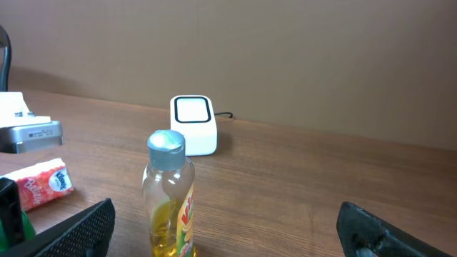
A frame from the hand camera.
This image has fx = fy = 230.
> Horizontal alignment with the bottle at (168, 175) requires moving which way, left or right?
left
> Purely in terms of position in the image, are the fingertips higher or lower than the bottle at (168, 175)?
lower
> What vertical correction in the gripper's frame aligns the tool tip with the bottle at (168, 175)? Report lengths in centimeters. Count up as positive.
-4.6
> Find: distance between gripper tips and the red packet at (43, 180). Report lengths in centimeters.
33.1
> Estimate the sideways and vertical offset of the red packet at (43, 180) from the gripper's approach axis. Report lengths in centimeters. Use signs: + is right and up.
[-24.9, -12.4]
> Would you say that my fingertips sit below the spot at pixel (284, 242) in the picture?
no
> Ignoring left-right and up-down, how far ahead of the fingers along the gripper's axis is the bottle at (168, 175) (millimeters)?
88
